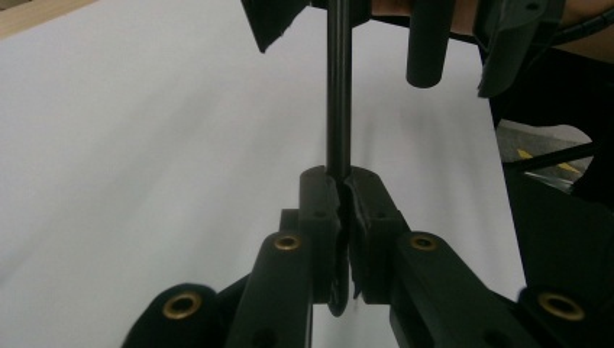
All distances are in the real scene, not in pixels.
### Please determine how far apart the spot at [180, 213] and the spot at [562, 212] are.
About 0.426 metres.

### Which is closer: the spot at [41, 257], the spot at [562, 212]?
The spot at [41, 257].

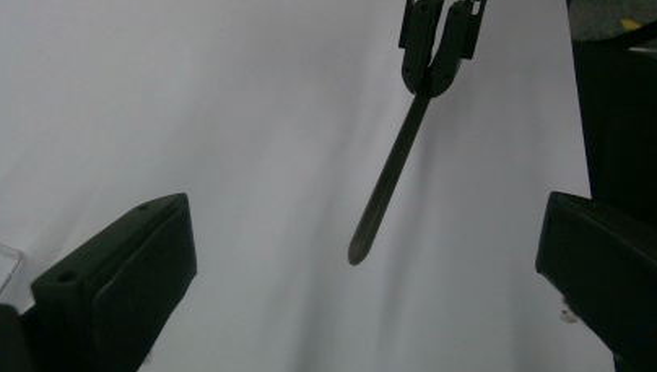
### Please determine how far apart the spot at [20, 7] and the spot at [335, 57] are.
About 0.286 metres.

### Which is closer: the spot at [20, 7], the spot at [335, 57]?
The spot at [335, 57].

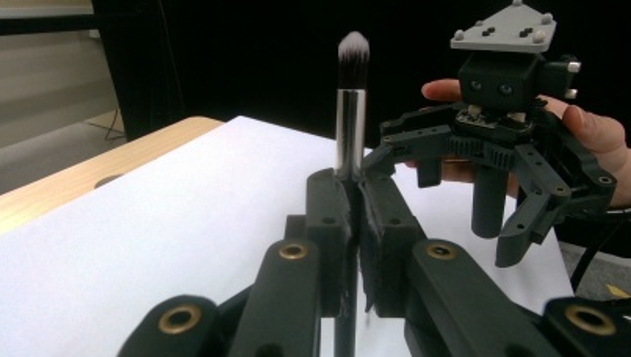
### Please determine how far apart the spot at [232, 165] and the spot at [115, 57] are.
About 1.005 metres.

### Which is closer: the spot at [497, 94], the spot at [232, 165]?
The spot at [497, 94].

